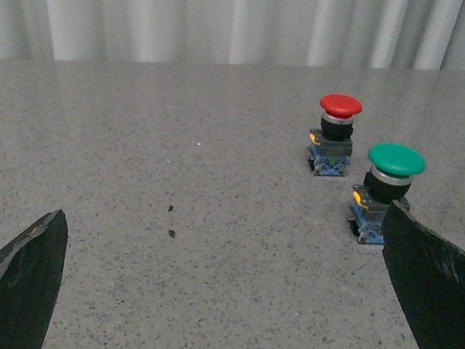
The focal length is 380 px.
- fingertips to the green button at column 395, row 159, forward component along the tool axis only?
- Roughly 6.0 in.
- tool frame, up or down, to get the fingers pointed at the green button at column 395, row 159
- Go down.
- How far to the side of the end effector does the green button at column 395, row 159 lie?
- Looks like 5.7 in right.
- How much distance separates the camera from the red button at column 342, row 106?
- It's about 13.9 in away.
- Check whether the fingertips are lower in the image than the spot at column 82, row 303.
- No.
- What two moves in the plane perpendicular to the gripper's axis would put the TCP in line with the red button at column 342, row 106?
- Shift 5.5 in right and 3.2 in down.
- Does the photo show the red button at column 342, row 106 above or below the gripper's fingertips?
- The red button at column 342, row 106 appears above the gripper's fingertips in the photo.
